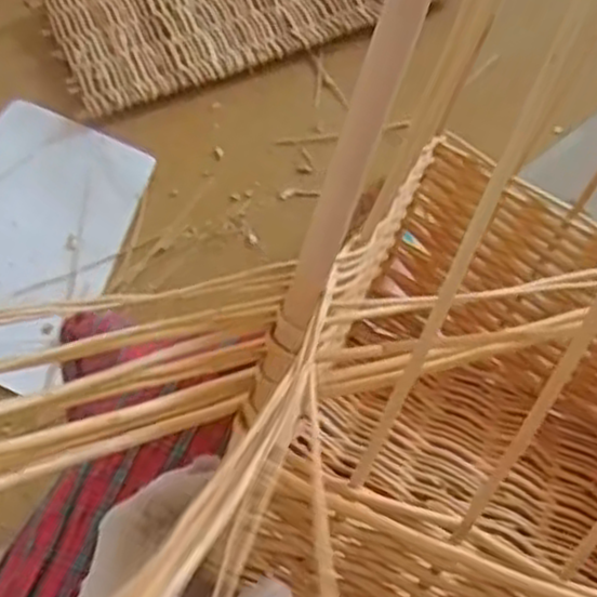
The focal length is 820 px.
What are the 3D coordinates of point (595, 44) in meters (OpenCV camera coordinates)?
(0.418, -0.358, 1.186)

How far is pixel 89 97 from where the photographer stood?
1032mm

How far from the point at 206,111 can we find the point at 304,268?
734mm

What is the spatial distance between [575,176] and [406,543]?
0.833m

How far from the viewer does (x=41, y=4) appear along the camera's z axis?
1.081 meters

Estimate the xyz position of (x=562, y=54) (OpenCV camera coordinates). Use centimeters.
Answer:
(38.1, -35.3, 121.1)

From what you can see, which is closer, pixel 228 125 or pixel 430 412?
pixel 430 412

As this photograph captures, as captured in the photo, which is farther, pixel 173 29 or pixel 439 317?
pixel 173 29

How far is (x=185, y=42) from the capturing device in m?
1.077

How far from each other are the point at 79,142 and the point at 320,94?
0.314m

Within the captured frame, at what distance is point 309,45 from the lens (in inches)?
42.86

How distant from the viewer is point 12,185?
3.243 ft

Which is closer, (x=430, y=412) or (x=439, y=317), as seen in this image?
(x=439, y=317)

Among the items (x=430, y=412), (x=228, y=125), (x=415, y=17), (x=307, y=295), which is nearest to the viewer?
(x=415, y=17)

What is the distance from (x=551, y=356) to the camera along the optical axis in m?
0.673

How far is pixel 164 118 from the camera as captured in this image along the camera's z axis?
1.034 m

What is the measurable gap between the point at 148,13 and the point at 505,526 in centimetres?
82.6

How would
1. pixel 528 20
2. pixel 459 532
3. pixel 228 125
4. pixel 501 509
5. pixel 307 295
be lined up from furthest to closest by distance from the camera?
1. pixel 528 20
2. pixel 228 125
3. pixel 501 509
4. pixel 459 532
5. pixel 307 295

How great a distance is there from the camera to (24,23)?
1070 millimetres

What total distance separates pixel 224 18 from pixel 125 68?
0.152 meters

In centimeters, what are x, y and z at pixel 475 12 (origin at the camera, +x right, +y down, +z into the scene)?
(25.5, -41.4, 120.8)

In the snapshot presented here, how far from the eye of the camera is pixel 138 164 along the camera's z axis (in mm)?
1001

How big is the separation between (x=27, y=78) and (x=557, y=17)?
745mm
